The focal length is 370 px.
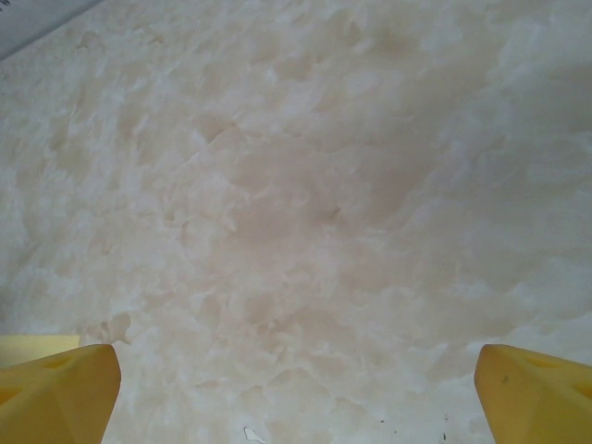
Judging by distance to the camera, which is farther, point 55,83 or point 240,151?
point 55,83

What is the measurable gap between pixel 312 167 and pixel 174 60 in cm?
22.2

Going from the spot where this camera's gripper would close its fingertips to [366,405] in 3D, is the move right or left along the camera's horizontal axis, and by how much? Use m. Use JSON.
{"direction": "right", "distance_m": 0.040}

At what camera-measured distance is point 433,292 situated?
0.206 meters

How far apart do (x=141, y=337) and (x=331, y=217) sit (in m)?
0.190

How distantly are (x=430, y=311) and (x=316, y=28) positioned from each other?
0.779 feet

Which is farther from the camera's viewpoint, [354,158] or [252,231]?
[252,231]

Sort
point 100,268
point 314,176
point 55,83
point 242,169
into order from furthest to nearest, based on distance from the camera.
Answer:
1. point 55,83
2. point 100,268
3. point 242,169
4. point 314,176

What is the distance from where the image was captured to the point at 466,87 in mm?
226

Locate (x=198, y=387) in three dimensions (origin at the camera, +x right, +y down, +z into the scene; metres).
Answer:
(-0.071, 0.118, 0.264)

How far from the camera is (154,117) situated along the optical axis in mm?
369

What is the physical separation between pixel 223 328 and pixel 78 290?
0.614ft

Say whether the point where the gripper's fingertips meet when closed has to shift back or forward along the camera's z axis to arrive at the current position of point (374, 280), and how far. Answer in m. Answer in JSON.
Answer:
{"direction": "forward", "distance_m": 0.130}

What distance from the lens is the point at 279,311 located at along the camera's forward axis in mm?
248

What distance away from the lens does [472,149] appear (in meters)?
0.216

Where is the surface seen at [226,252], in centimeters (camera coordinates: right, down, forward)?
(-5.4, 2.0, 28.3)

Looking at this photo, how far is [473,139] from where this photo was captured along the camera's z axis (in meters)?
0.217

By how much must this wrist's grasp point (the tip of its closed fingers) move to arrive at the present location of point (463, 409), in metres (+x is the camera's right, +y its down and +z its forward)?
(0.086, 0.059, 0.092)

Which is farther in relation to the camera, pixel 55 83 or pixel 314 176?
pixel 55 83

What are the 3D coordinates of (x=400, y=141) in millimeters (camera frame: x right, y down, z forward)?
(69, -55, 238)

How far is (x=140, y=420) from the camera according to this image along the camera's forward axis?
0.281 m

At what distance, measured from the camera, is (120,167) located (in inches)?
14.81

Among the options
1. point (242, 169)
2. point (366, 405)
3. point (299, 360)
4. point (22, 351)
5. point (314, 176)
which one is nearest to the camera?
point (366, 405)

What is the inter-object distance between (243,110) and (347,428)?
0.825 ft

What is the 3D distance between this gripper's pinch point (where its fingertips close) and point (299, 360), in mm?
149

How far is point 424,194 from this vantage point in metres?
0.222

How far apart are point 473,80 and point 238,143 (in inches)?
7.08
